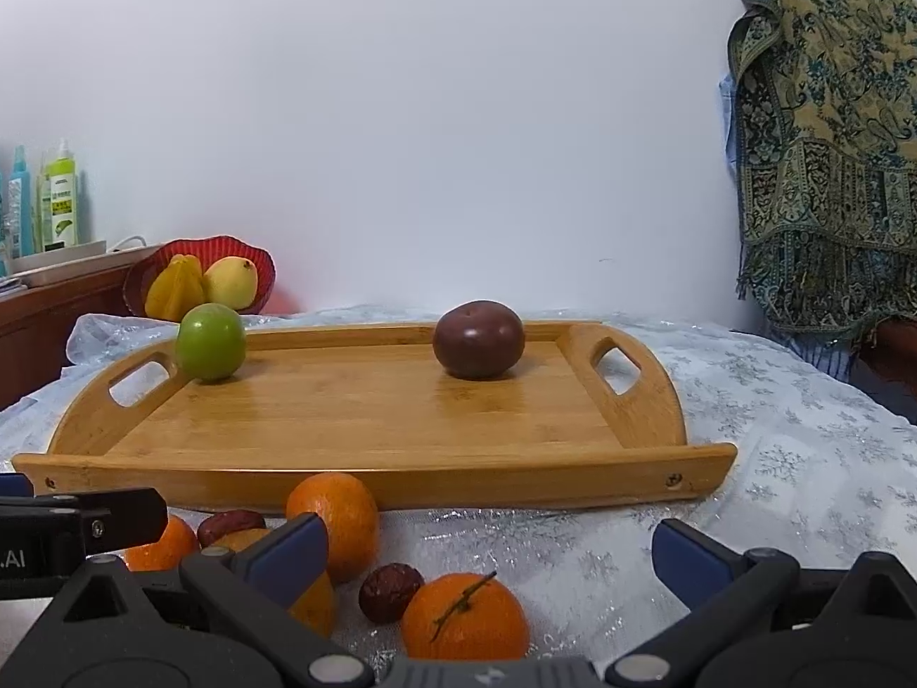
Prompt: Is the dark purple-brown fruit at (477, 338) more than 30 mm wide, edge to edge? (yes/no)
Response: Yes

Prompt: From this vantage point, how far off is the dark purple-brown fruit at (477, 338)? A rough figure will do.
Response: Approx. 345 mm

Prompt: Length of the straight line joining the dark purple-brown fruit at (477, 338) and the green apple at (210, 342)? A rough figure will do.
Response: Approx. 193 mm

